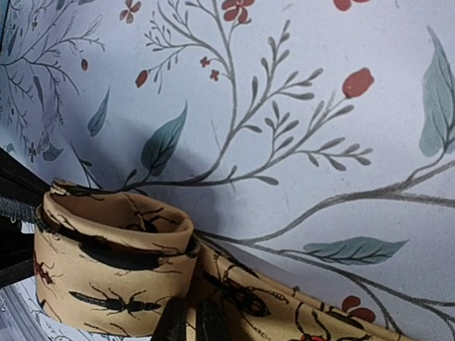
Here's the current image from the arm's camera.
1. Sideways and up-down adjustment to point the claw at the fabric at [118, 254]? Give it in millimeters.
left: 21 and up: 27
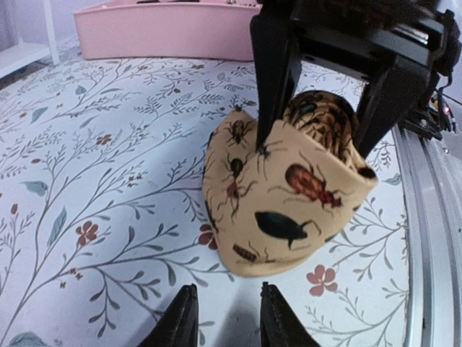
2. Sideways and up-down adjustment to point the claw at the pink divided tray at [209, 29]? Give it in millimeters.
left: 28 and up: 132
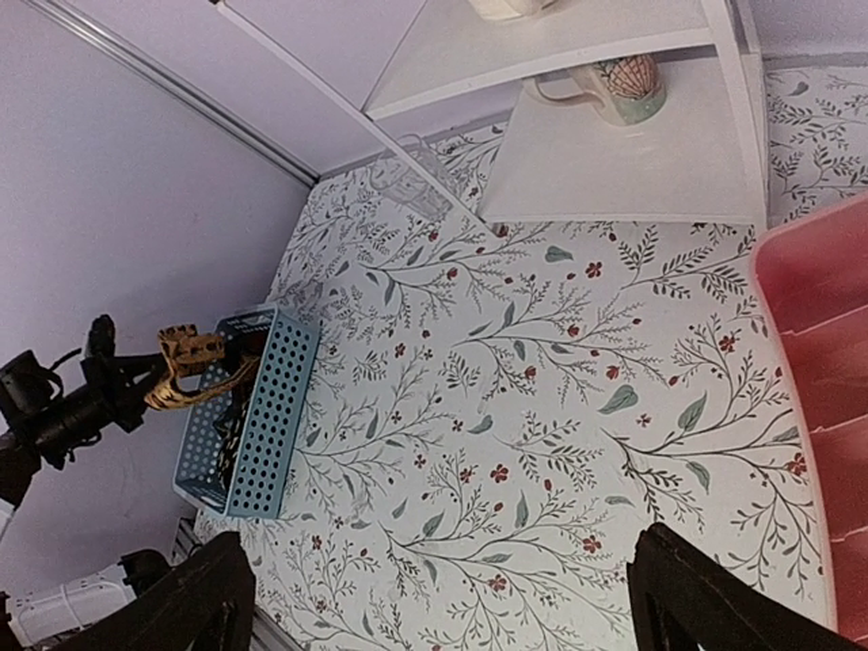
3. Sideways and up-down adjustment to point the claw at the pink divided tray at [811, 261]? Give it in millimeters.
right: 253 and up: 23
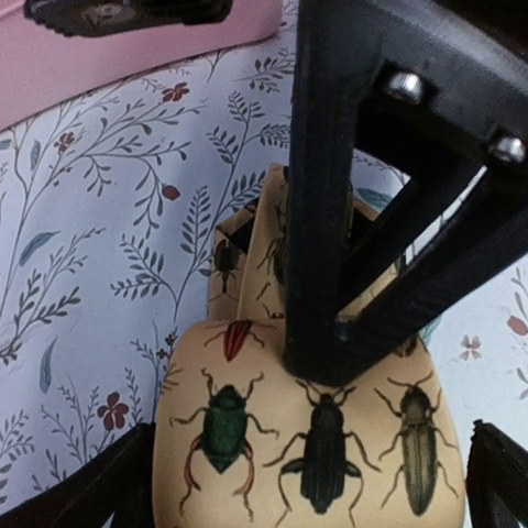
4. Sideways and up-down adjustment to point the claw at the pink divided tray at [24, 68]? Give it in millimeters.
left: 179 and up: 123
